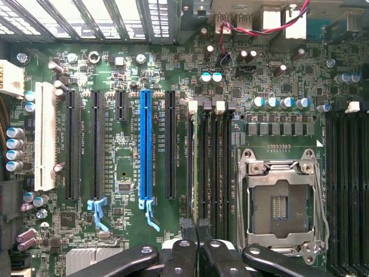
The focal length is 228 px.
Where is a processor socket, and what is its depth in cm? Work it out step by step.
Location: (279, 202)
Edge pixels: (237, 206), (323, 206)
Apparent size = 323 - 237 = 86 px
Actual size ≈ 7.8 cm
Depth = focal length × actual size / apparent size = 228 × 7.8 / 86 = 20.7 cm
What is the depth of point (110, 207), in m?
0.193
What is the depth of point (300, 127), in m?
0.199
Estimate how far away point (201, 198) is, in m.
0.194
